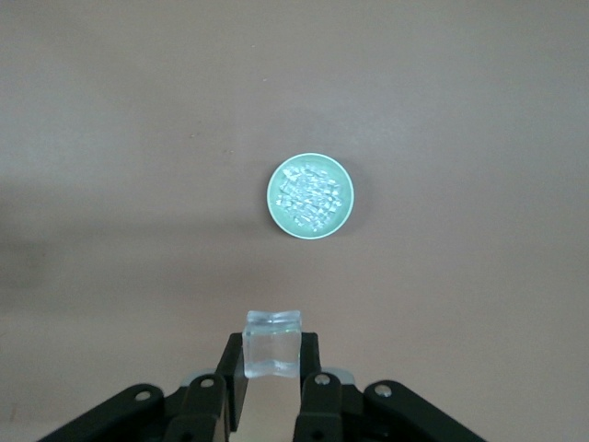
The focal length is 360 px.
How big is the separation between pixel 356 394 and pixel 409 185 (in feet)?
1.747

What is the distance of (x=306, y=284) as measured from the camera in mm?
632

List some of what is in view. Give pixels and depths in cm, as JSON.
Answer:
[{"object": "ice cube", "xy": [273, 343], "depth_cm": 14.3}]

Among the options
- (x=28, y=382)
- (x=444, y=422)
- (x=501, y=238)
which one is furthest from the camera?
(x=28, y=382)

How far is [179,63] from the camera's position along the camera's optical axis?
0.573m

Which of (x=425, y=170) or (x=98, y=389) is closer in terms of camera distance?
(x=425, y=170)

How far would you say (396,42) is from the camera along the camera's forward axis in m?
0.570

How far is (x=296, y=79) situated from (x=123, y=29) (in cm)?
28.8

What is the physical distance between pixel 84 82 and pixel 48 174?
0.548 ft

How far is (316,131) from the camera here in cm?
59.1

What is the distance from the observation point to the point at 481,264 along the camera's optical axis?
0.628m

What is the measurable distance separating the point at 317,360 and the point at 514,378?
2.328 ft

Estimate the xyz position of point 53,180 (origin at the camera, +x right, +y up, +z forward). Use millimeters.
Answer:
(-414, 72, 602)

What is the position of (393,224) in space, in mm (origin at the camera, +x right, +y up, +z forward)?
(167, -3, 616)

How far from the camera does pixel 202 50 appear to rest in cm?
57.0

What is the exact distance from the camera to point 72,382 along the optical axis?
0.661m

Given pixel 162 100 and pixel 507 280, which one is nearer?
pixel 162 100

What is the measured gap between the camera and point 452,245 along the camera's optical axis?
0.622 meters
